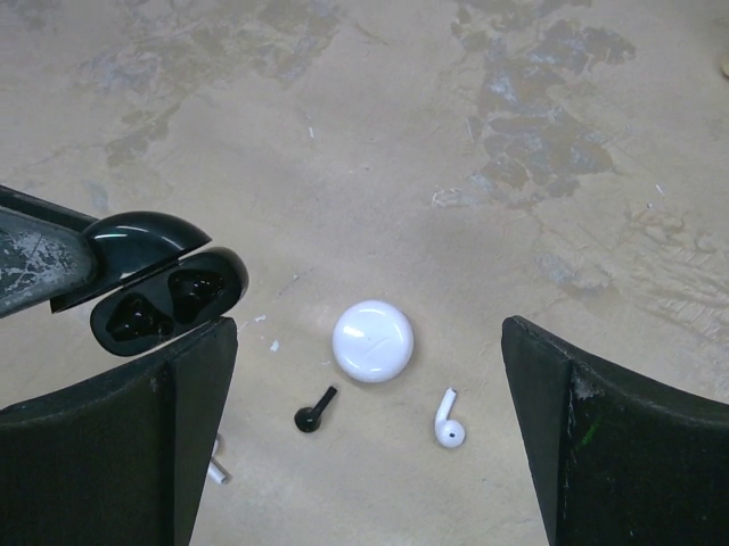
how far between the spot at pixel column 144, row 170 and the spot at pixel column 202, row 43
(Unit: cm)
Estimated: 11.8 cm.

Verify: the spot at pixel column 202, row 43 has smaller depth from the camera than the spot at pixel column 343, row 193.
no

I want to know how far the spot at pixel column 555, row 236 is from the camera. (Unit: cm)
27.9 cm.

